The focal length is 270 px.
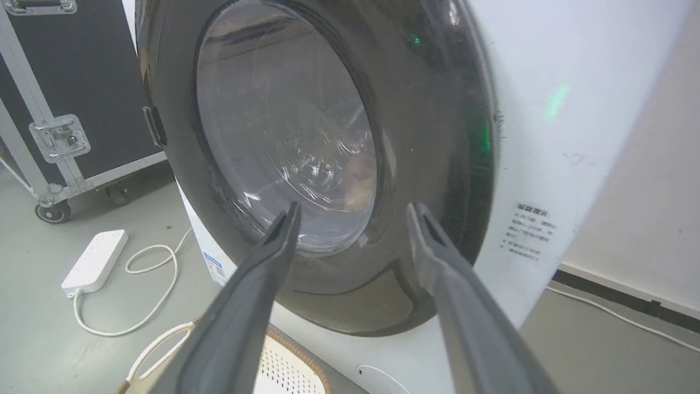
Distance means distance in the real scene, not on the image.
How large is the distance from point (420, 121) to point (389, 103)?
28mm

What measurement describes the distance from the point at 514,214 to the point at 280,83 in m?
0.291

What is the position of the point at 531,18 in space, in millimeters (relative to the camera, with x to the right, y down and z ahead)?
(109, -104, 152)

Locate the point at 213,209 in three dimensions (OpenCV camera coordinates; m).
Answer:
(-0.220, 0.024, 0.433)

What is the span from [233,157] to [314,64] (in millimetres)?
216

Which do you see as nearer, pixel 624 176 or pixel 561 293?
pixel 624 176

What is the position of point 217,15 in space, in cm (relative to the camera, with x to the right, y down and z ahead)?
(-13.9, -19.3, 27.8)

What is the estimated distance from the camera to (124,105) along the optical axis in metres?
0.896

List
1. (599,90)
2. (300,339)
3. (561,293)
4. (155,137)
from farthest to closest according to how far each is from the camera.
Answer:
1. (561,293)
2. (300,339)
3. (155,137)
4. (599,90)

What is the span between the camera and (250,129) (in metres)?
0.394

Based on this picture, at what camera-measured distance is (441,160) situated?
0.175 m

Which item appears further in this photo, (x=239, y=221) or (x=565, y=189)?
(x=239, y=221)

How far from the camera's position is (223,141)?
413mm

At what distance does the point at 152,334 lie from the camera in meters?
0.601

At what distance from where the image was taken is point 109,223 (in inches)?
37.51

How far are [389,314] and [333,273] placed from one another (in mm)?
77

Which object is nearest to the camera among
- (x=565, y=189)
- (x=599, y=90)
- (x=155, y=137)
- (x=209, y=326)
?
(x=209, y=326)

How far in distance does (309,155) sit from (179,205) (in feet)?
3.054

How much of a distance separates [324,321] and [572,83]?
1.120ft

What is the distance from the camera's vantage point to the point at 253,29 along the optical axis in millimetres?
292

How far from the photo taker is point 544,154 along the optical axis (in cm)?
17.6

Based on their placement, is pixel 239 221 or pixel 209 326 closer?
pixel 209 326

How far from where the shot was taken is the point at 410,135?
187mm
